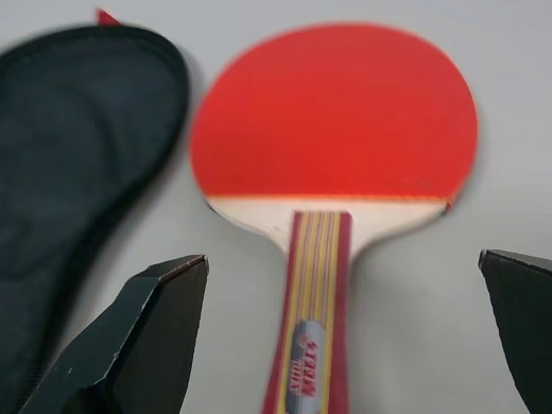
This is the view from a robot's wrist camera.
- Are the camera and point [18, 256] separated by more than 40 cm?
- no
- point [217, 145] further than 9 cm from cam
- yes
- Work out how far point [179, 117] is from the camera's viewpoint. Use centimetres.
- 25.2 cm from the camera.
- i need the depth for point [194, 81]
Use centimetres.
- Close to 28.1 cm.
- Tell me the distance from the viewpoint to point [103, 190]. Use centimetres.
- It's about 22.4 cm away.
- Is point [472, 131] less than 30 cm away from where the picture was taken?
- yes
